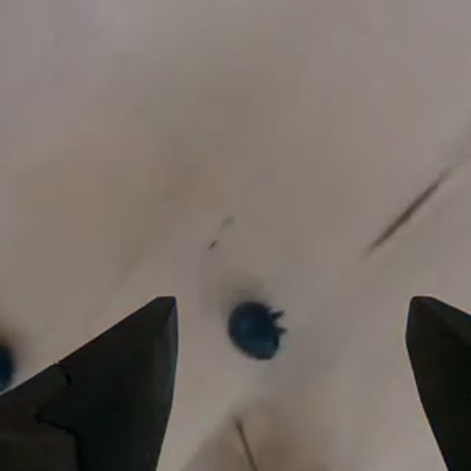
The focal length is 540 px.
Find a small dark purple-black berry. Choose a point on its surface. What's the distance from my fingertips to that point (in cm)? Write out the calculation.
Where the fingertips would meet: pixel (279, 319), depth ≈ 11.0 cm
Small dark purple-black berry: pixel (255, 328), depth ≈ 16.3 cm
Forward = object depth - fingertip depth = 16.3 - 11.0 = 5.3 cm
Right of the fingertips ≈ -0.2 cm
Down from the fingertips ≈ 1.2 cm
Total distance = sqrt(forward^2 + right^2 + down^2) = sqrt(5.3^2 + (-0.2)^2 + 1.2^2) = 5.4 cm
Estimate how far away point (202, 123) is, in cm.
15.0
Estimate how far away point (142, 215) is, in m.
0.15
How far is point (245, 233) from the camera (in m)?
0.16
